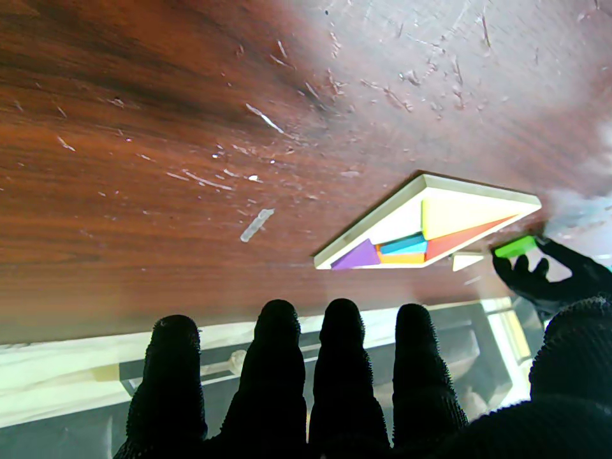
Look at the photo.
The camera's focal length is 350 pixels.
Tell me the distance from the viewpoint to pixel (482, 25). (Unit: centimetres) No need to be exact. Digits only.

13

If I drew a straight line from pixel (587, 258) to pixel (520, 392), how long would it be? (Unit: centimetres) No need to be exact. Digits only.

78

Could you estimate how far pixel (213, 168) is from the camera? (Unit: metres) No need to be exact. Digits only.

0.20

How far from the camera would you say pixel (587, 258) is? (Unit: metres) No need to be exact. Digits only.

0.40

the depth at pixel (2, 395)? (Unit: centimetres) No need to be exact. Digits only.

44

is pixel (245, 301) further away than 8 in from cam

Yes.

